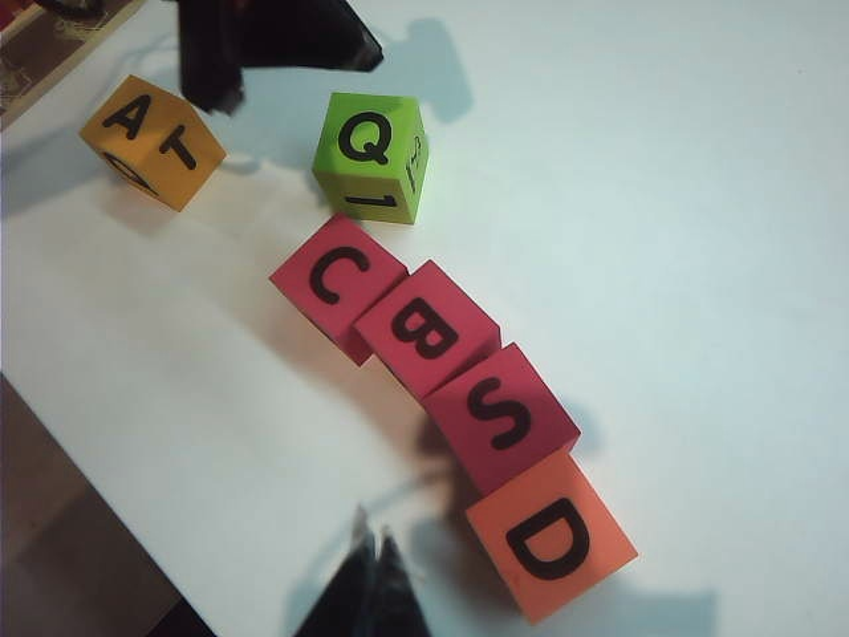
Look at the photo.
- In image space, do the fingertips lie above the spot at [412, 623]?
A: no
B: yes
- B
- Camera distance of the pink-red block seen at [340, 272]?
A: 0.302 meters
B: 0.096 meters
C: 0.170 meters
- A
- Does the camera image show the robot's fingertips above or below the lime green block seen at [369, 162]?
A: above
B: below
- B
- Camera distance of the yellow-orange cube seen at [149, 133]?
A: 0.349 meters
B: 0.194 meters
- A
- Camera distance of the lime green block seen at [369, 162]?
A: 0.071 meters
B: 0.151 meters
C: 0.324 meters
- C
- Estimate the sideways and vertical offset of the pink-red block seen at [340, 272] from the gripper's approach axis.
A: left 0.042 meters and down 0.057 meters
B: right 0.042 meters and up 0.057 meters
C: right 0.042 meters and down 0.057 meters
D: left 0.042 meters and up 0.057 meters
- A
